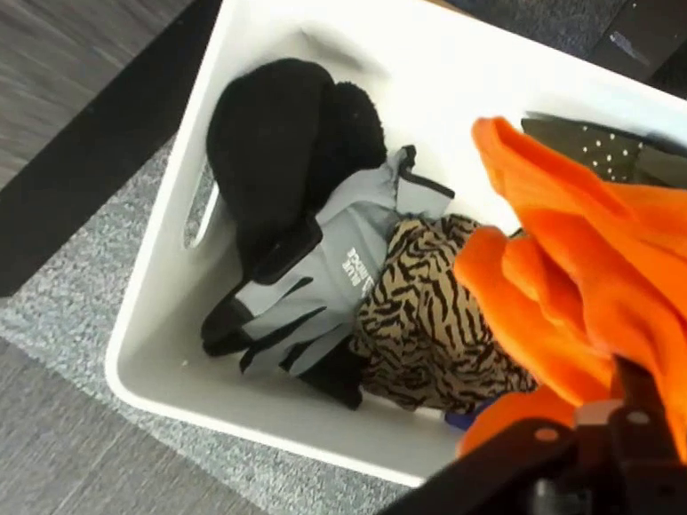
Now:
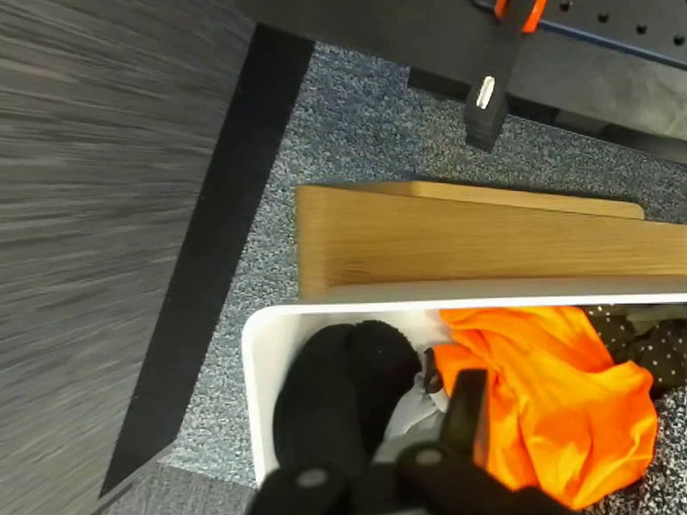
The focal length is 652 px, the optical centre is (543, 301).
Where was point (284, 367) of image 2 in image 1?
[248, 63]
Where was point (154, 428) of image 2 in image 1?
out of view
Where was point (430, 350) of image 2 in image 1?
[404, 148]
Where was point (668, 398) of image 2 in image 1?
hidden
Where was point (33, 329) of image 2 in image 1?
out of view
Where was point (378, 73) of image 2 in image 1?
hidden
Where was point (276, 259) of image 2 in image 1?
hidden
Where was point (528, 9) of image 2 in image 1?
out of view
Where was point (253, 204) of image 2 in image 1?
hidden
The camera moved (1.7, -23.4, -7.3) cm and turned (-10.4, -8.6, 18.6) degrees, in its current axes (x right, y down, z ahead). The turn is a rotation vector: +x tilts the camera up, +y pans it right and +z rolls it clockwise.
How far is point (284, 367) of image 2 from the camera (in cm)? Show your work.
Match in image 1: (248, 63)
Lens distortion: small
Corrected for the turn = (248, 63) rotated by (10.4, 8.6, -18.6) degrees = (263, 37)
Shift in y = 37 - 367 = -330 px
Pixels from centre = 37 - 301 = -264 px
Depth = (focal length * move down - pixels from centre * move ahead) / shift = (652 * (-23.4) - (-264) * (-7.3)) / (-330) = (-15256.8 - 1927.2) / (-330) = -17184 / (-330) = 52.1 cm
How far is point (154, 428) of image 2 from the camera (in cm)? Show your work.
Match in image 1: out of view, so can't triangulate
Depth by eye ≈ 118.6 cm
